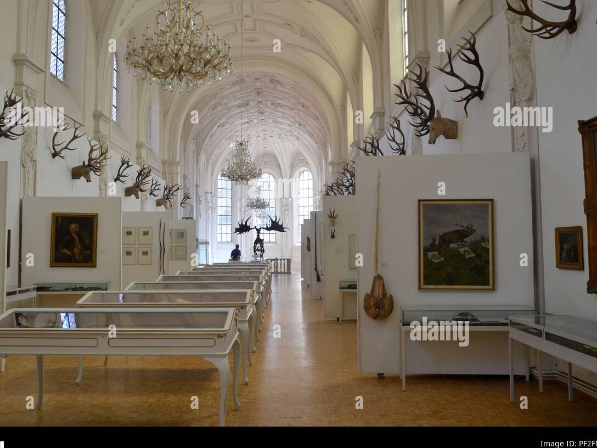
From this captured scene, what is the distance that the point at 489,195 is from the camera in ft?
21.8

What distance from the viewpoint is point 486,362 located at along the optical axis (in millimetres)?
6618

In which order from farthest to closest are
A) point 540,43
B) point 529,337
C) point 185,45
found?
point 185,45 → point 540,43 → point 529,337

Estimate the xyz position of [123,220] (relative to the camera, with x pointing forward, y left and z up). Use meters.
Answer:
(13.82, 4.58, 0.08)

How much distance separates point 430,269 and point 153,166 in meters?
17.8

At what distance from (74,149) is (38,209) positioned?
2.81 metres

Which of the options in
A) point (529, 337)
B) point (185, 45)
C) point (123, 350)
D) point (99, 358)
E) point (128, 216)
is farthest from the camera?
point (128, 216)

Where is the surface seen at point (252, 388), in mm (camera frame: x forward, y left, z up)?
(6186, 538, -1905)

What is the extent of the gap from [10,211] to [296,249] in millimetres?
34751

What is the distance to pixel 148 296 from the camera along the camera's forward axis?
6.98 metres

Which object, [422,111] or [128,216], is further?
[128,216]

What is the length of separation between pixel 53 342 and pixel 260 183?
135 ft

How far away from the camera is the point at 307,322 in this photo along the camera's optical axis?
1170 centimetres

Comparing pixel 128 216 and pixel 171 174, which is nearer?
pixel 128 216

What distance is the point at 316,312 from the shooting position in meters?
13.3

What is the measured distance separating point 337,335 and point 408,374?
3276 mm

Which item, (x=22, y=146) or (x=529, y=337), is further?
(x=22, y=146)

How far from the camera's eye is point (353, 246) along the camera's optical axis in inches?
471

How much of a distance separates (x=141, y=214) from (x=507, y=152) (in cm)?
983

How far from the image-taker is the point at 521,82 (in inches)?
271

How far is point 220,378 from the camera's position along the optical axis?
14.4ft

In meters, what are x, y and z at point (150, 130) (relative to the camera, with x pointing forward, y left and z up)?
(22.78, 6.40, 4.02)
